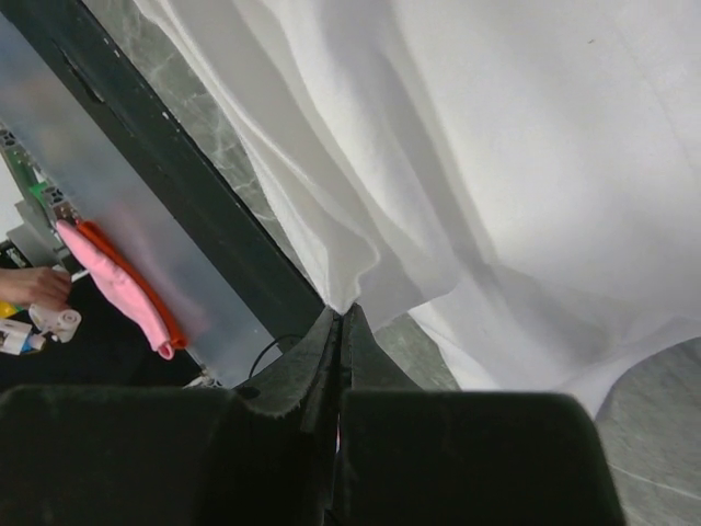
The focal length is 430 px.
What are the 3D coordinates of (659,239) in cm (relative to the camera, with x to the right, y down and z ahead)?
(8.0, -0.6, 11.4)

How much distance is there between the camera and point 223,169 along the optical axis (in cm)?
28.3

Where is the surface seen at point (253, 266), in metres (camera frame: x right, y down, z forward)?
(-0.082, 0.005, 0.333)

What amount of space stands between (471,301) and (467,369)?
0.149ft

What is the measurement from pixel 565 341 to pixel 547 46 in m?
0.10

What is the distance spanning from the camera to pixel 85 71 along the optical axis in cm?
33.1

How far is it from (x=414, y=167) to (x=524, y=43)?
0.166ft

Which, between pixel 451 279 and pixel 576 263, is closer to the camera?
pixel 576 263

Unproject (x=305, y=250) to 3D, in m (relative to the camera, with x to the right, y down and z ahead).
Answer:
(-0.019, -0.004, 0.152)

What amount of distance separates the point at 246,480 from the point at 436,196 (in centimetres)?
12.5

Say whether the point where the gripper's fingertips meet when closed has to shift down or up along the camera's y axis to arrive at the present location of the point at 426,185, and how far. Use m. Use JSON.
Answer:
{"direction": "up", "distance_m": 0.045}

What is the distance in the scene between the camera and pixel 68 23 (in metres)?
0.31

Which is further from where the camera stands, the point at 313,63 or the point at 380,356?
the point at 313,63

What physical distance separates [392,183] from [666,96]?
0.08m

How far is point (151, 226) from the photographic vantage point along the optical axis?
455 mm

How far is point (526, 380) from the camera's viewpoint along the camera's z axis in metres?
0.17

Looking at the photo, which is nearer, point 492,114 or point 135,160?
point 492,114

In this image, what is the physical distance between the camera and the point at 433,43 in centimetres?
12.5

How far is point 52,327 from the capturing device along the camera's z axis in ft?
2.64

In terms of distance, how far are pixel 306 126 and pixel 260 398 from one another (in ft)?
0.36

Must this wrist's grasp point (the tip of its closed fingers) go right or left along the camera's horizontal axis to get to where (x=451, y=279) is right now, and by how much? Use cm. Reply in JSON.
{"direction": "right", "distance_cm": 4.1}

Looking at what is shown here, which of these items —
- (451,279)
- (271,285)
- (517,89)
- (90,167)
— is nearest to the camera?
(517,89)

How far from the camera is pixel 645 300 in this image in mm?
125

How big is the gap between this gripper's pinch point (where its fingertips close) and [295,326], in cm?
20.5

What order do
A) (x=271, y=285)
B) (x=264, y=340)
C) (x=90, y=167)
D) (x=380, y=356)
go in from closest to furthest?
1. (x=380, y=356)
2. (x=271, y=285)
3. (x=264, y=340)
4. (x=90, y=167)

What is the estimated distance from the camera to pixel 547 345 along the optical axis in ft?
0.52

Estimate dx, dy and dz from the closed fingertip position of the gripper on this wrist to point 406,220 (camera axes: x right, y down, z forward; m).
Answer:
(0.022, -0.033, 0.004)
